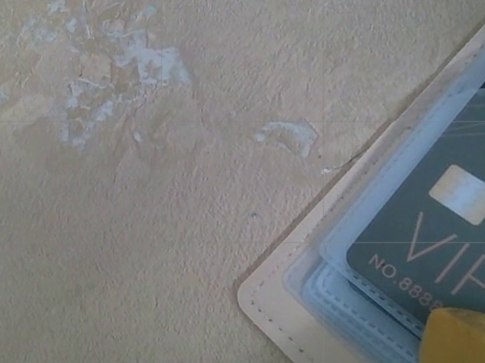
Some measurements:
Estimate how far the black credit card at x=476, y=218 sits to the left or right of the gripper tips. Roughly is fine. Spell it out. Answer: six centimetres right
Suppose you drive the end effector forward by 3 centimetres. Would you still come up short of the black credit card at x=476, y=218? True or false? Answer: false
